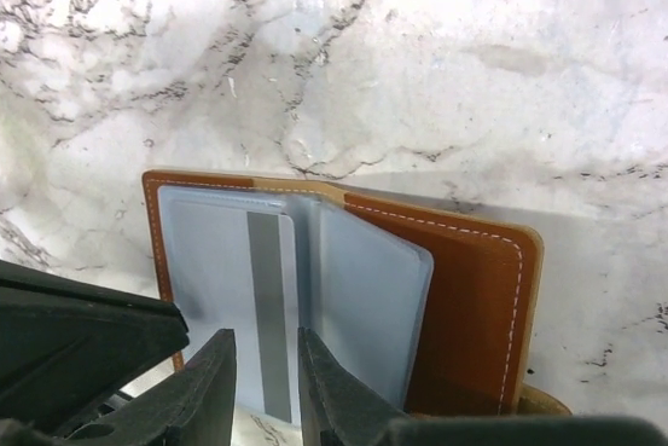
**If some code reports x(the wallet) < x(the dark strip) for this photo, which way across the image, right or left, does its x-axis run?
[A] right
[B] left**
[B] left

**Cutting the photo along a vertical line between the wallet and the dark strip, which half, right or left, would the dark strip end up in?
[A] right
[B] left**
[B] left

